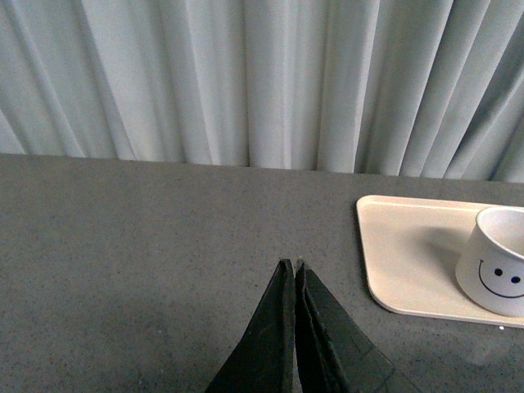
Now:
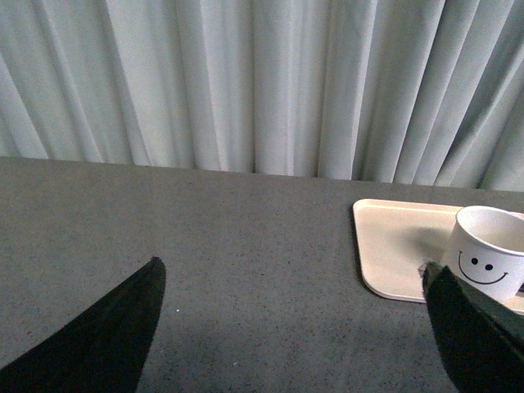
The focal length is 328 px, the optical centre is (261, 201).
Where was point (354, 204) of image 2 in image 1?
[358, 201]
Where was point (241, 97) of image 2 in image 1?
[233, 84]
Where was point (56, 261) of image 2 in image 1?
[25, 273]
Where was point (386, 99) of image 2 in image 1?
[393, 84]
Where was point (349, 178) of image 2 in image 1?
[351, 171]
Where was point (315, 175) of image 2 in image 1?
[315, 166]
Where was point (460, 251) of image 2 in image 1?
[481, 260]
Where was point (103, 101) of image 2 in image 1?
[81, 91]
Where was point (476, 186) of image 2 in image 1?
[489, 177]
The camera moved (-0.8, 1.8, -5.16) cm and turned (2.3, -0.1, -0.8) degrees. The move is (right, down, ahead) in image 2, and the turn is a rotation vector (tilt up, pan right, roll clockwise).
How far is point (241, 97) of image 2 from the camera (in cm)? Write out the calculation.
In image 1: (233, 84)
Lens distortion: small
Without the rotation = (233, 84) rotated by (-2.3, 0.1, 0.8) degrees = (235, 98)
Parallax in x = 235 - 241 = -6 px, too small to triangulate
Depth by eye ≈ 63.3 cm
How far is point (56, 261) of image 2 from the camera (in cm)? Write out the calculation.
In image 1: (25, 273)
Lens distortion: small
Without the rotation = (25, 273) rotated by (-2.3, 0.1, 0.8) degrees = (23, 283)
Parallax in x = 23 - 56 = -33 px
Pixels from centre = 23 - 261 = -238 px
Depth = (focal length × move right - pixels from centre × move ahead) / parallax = (328 × (-0.8) - (-238) × (-5.16)) / (-33) = (-262.4 - 1228.08) / (-33) = -1490.48 / (-33) = 45.2 cm
